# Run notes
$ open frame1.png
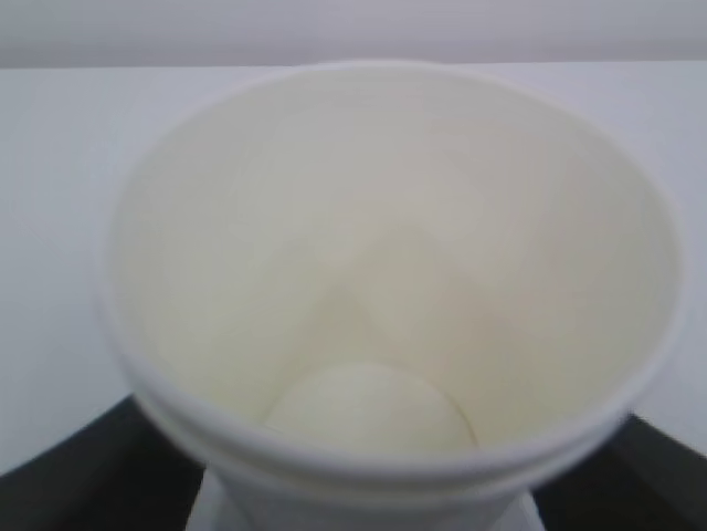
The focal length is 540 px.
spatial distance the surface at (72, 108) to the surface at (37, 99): 0.021 m
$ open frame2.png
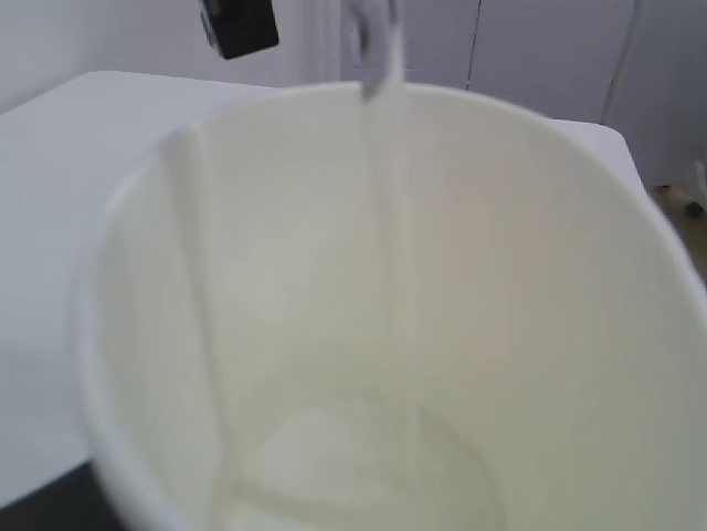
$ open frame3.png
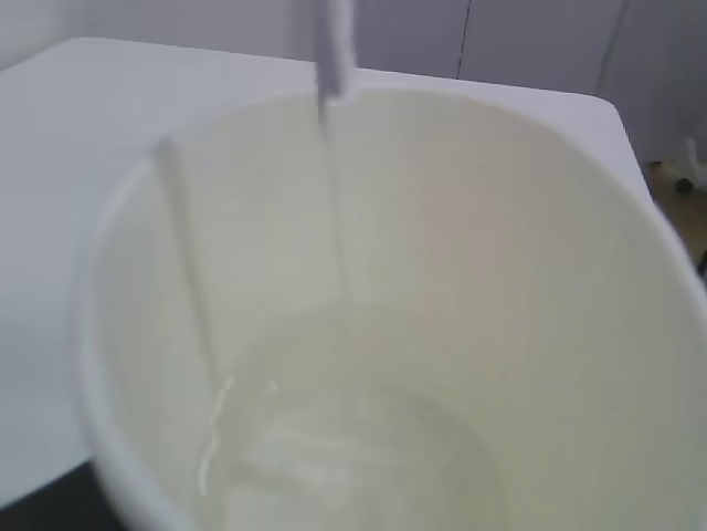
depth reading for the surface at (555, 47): 1.465 m
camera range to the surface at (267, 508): 0.210 m
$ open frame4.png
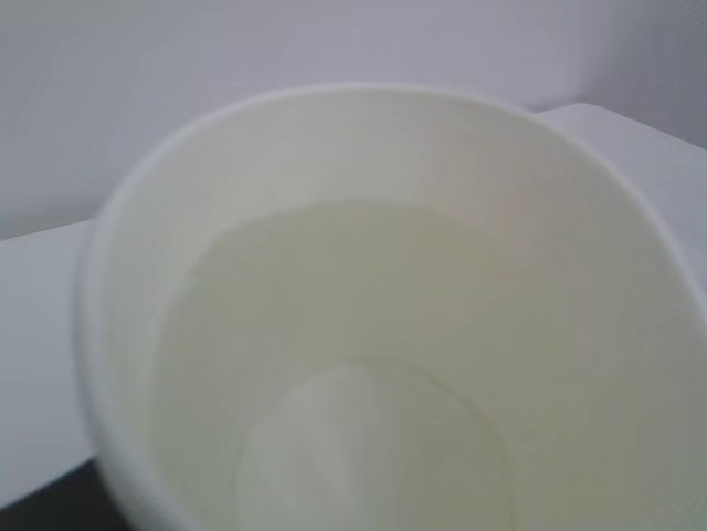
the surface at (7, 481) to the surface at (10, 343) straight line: 0.076 m
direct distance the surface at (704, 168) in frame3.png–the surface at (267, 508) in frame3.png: 1.823 m
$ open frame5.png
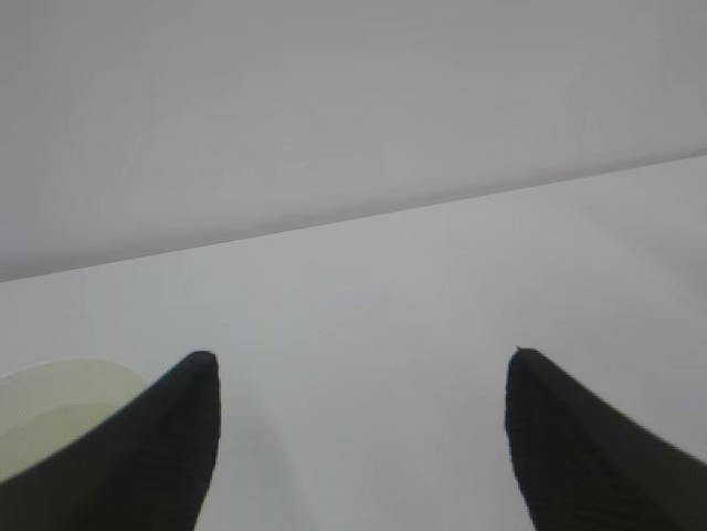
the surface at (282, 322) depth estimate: 0.363 m
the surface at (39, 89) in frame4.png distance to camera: 0.311 m
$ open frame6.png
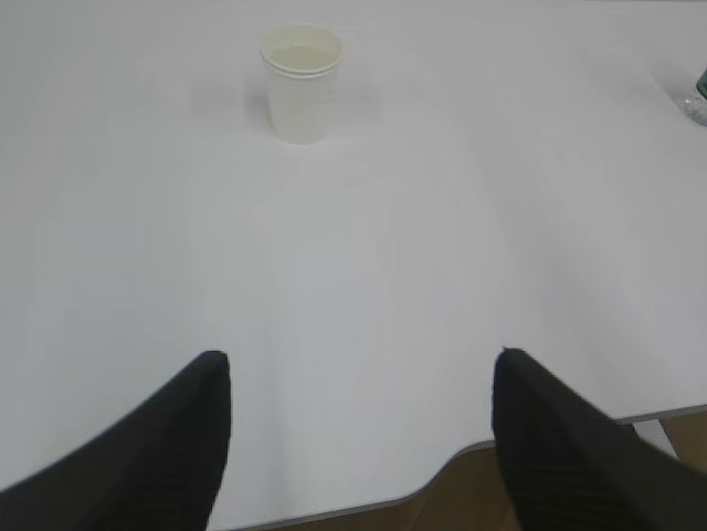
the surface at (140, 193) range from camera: 0.463 m
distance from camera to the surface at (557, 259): 0.463 m
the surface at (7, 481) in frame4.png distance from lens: 0.209 m
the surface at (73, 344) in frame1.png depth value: 0.158 m
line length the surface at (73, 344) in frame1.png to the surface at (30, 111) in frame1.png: 0.142 m
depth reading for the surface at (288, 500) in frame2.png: 0.203 m
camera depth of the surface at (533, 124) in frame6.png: 0.575 m
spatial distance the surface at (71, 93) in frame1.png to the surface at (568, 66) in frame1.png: 0.252 m
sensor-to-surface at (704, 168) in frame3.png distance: 1.639 m
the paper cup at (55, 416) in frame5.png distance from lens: 0.206 m
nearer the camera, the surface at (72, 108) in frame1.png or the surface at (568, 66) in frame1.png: the surface at (72, 108) in frame1.png
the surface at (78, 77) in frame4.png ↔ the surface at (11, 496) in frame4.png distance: 0.227 m
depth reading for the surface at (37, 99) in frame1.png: 0.254 m
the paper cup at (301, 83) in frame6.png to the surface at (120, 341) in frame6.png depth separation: 0.096 m
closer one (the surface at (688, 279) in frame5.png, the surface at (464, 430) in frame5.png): the surface at (464, 430) in frame5.png
